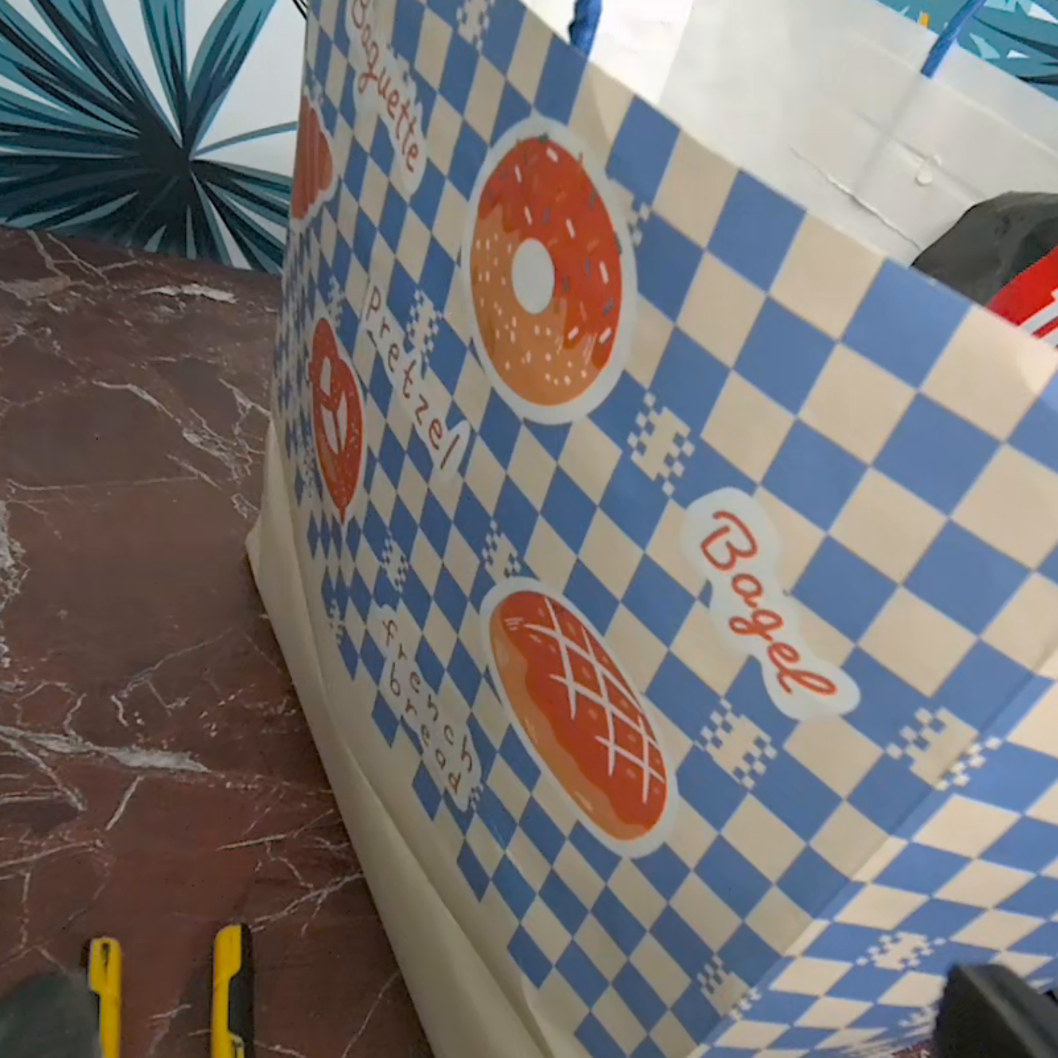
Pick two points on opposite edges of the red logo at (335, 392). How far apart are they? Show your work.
Physical span ≈ 5.1 cm
Endpoints: (330, 323), (344, 514)
Apparent span = sqrt((344 - 330)^2 + (514 - 323)^2) = 192 px
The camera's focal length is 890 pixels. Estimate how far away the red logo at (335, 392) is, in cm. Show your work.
Distance from the camera = focal length * physical span / apparent span = 890 * 5.1 / 192 = 23.6 cm
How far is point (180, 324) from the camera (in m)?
0.539
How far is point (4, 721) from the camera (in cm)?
32.7
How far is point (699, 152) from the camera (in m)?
0.130
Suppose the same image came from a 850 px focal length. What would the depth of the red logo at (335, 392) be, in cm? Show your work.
Distance from the camera = focal length * physical span / apparent span = 850 * 5.1 / 192 = 22.6 cm
